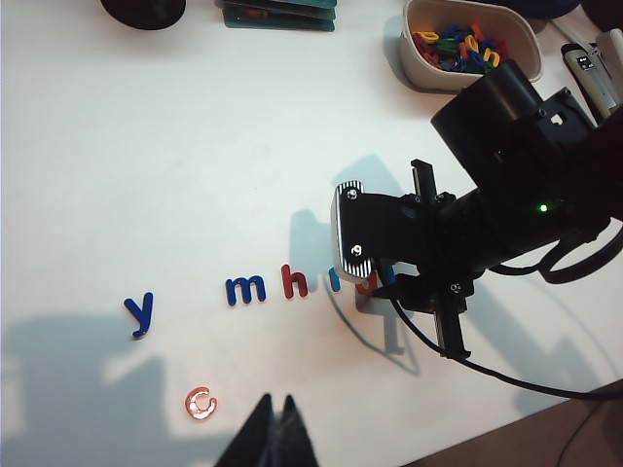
> Could you tell me how far apart the spot at pixel [220, 259] and the spot at pixel [207, 123] really are? In centimetres, please.
14.2 centimetres.
> Is the separation between the spot at pixel [581, 71] and the camera under 100 centimetres?
Yes.
> How far away does the spot at pixel [379, 286] sit from the point where this was shot? In centimetres, please.
41.7 centimetres.
> how far is it the spot at pixel [136, 129] to the spot at pixel [282, 224]
In centimetres, please.
16.3 centimetres.
> Camera-to-spot at pixel [136, 129] range? In centimetres, please.
41.9 centimetres.
